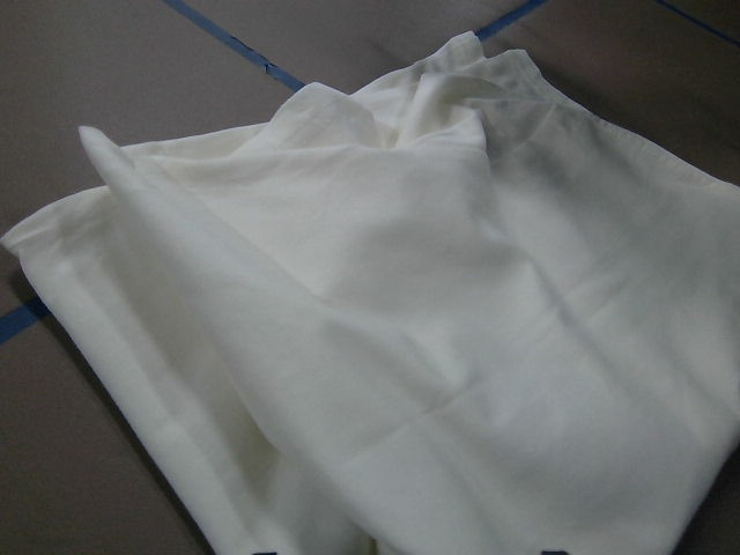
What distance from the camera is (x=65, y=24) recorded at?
309 mm

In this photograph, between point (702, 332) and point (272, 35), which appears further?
point (272, 35)

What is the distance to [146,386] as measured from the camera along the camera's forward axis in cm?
19.2

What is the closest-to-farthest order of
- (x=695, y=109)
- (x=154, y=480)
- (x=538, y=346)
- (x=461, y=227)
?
(x=154, y=480), (x=538, y=346), (x=461, y=227), (x=695, y=109)

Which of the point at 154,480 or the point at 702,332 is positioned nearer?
the point at 154,480

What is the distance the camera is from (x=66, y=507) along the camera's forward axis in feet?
0.55

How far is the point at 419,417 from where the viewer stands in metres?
0.19

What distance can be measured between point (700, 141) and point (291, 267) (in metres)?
0.32

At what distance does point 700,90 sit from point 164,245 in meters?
0.43

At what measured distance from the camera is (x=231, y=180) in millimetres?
242

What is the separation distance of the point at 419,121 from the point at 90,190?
179 millimetres

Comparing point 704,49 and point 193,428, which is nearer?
point 193,428

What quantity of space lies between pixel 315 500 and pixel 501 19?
0.39 meters

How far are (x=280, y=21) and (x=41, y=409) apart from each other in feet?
0.93

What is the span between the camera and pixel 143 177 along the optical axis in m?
0.22

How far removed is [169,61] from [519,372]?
25.7 centimetres

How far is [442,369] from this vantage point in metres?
0.20

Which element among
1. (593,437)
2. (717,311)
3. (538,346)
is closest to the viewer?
(593,437)

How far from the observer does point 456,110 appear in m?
0.33

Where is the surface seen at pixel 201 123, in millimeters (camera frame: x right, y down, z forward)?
(-89, -83, 284)

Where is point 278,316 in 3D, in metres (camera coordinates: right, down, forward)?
(-0.034, 0.013, 0.196)

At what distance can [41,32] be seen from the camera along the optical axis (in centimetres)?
30.0

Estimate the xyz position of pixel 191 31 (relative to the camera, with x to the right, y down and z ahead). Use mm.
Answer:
(-110, -153, 329)
